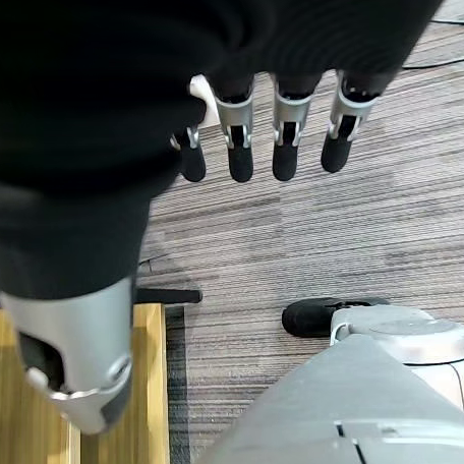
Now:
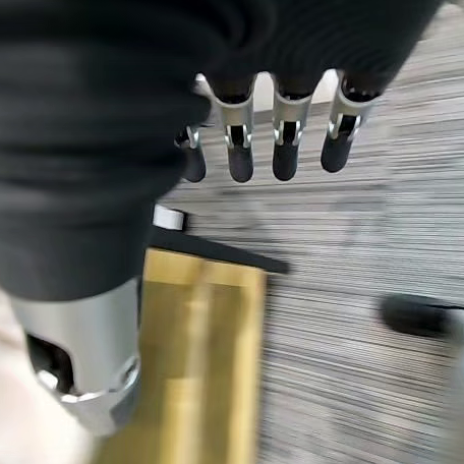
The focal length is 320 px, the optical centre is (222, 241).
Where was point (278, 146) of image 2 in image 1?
on the gripper
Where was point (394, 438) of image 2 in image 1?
hidden
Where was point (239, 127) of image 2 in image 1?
on the gripper
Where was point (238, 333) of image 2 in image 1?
[147, 376]
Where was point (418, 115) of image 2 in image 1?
hidden
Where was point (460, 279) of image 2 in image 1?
[352, 276]
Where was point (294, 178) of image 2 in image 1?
[191, 201]
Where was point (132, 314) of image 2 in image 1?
on the gripper
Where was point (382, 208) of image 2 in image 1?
[278, 219]
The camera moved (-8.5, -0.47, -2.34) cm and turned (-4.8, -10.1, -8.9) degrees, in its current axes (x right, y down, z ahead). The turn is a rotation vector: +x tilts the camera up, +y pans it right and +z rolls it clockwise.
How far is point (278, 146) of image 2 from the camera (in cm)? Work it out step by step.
In image 1: it moves with the camera, so can't triangulate
Depth by eye: about 17.3 cm
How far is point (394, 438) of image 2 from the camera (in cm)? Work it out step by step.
In image 1: hidden, so can't triangulate
Depth by eye: about 54.1 cm
